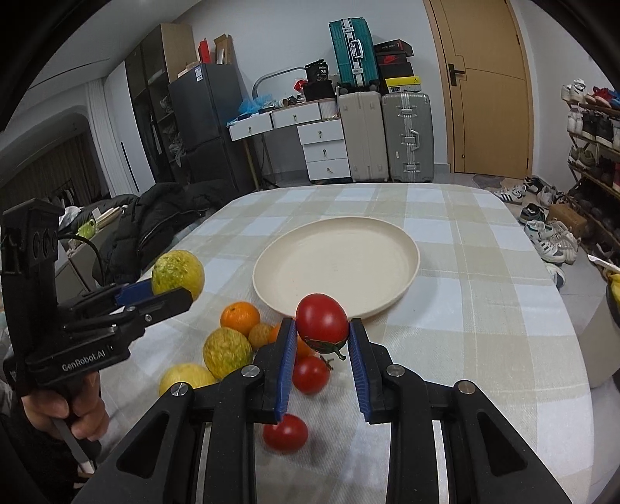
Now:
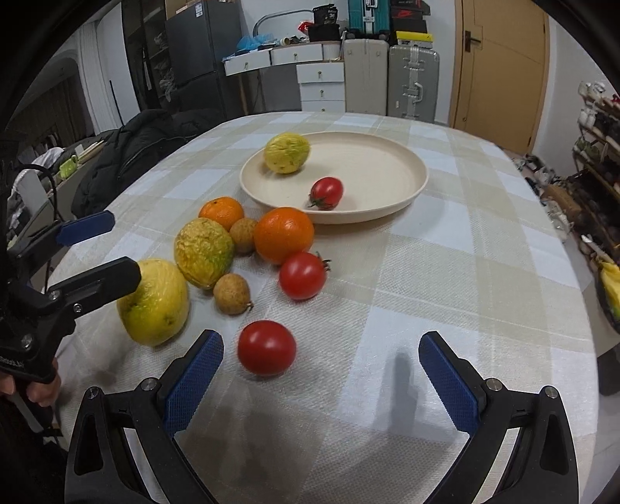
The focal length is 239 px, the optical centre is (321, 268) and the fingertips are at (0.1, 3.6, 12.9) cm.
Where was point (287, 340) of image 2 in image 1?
[300, 427]
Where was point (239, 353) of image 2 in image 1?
[264, 437]
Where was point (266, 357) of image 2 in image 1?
[285, 440]
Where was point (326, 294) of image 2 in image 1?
[331, 386]
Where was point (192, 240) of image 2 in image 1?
[216, 351]
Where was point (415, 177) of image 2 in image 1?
[409, 262]
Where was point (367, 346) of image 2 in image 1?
[364, 426]
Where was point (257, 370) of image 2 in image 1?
[278, 448]
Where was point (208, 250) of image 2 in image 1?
[230, 358]
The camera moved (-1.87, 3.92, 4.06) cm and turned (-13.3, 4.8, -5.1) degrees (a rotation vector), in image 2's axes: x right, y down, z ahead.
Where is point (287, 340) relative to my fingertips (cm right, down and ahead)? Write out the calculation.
Match in image 1: (300, 427)
Lens distortion: too large to triangulate
Estimated depth ~ 12.6 cm
Right of the camera ~ -1.8 cm
Down from the camera ~ 4.0 cm
From the fingertips = (right, down, depth) - fingertips = (-1.8, 4.0, 12.6) - (0.1, 3.6, 12.9) = (-1.9, 0.4, -0.3) cm
Is that point where the fingertips would close? yes
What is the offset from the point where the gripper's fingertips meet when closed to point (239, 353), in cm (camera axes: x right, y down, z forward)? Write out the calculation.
Match in image 1: (264, 437)
Lens distortion: too large to triangulate
Estimated depth ~ 12.2 cm
Right of the camera ~ -4.6 cm
Down from the camera ~ 4.8 cm
From the fingertips = (right, down, depth) - fingertips = (-4.6, 4.8, 12.2) - (0.1, 3.6, 12.9) = (-4.7, 1.2, -0.7) cm
Is that point where the fingertips would close? maybe
